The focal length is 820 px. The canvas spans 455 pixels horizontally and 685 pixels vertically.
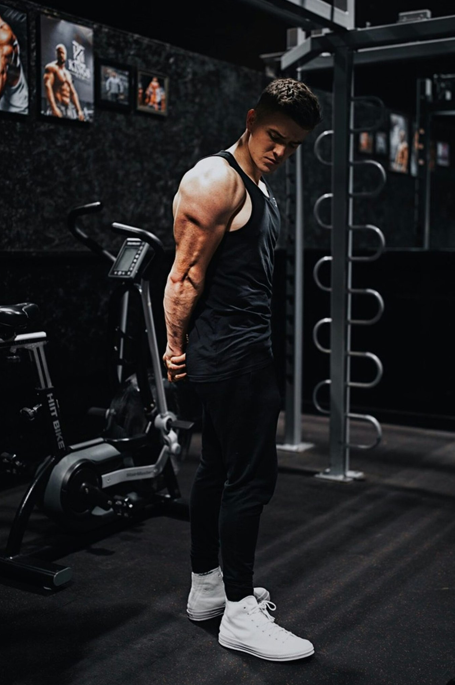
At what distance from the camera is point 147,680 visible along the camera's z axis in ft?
7.19

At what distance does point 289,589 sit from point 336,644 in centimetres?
40

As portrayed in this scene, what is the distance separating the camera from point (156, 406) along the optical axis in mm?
3477

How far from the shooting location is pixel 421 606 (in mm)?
2714

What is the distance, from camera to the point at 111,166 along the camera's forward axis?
4364 millimetres

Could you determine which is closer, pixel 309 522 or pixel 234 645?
pixel 234 645

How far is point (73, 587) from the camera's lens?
9.22ft

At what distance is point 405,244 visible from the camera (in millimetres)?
7757

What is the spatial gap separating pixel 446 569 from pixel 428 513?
649 millimetres

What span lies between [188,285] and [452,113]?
18.6ft

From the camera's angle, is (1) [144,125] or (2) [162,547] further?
(1) [144,125]

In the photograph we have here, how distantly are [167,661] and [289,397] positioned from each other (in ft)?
8.02

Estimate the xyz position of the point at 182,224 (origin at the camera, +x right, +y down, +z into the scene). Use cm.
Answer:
(-12, -31, 216)

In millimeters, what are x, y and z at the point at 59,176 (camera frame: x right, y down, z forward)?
(-842, -832, 4052)

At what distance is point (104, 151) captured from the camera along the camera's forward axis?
4.32m

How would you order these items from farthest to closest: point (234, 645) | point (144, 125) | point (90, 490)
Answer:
1. point (144, 125)
2. point (90, 490)
3. point (234, 645)

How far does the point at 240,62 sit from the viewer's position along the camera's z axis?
17.4ft

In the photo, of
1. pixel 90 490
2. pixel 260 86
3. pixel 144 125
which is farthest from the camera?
pixel 260 86

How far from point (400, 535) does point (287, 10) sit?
225cm

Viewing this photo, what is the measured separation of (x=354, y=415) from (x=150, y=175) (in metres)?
1.81

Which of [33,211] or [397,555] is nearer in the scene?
[397,555]

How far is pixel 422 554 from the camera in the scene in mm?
3181

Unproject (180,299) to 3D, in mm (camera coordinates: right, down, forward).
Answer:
(-128, -117, 2240)
